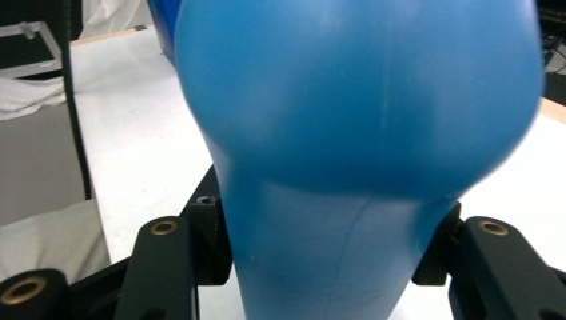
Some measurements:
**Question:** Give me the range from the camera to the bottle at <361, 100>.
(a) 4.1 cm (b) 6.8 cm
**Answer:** a

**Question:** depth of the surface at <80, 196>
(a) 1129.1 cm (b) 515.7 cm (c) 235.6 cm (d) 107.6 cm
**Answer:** d

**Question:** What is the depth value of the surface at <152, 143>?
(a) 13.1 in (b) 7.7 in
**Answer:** a

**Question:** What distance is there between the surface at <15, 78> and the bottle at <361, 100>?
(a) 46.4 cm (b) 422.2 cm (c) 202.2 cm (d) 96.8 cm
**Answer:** c

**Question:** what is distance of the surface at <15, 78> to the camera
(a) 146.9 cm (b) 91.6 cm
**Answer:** a

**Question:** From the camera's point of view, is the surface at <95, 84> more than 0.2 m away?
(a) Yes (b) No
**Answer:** a

